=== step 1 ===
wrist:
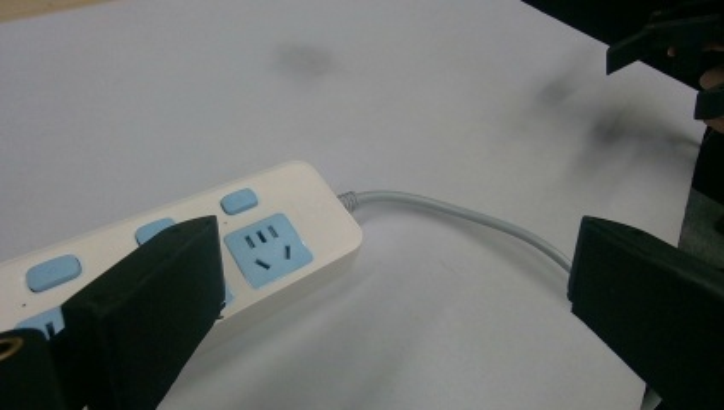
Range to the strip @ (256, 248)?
roughly 18.5cm
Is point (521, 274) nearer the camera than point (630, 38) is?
yes
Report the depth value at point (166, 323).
roughly 6.8cm
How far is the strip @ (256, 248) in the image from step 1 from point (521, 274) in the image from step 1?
roughly 17.2cm
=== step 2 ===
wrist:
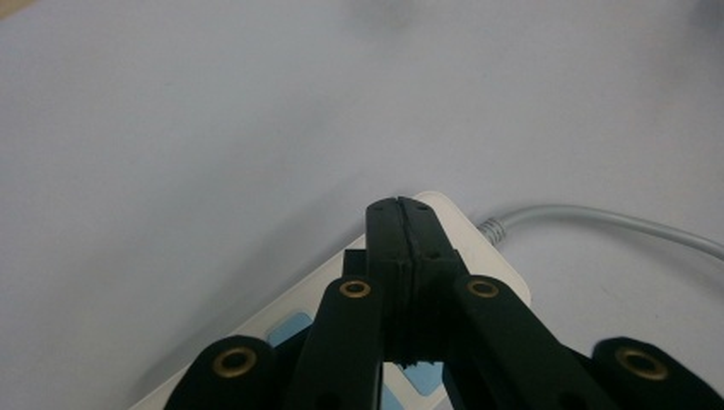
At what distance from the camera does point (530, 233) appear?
roughly 20.2cm
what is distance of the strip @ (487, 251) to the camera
roughly 16.5cm
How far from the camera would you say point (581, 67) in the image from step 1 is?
roughly 45.5cm
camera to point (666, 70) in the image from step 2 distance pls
roughly 26.1cm
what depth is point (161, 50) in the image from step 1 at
roughly 30.5cm
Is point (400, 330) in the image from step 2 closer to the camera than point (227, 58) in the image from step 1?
yes
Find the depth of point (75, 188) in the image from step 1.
roughly 21.6cm
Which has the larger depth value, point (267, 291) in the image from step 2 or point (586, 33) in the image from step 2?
point (586, 33) in the image from step 2
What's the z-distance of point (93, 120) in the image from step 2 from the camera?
roughly 20.3cm
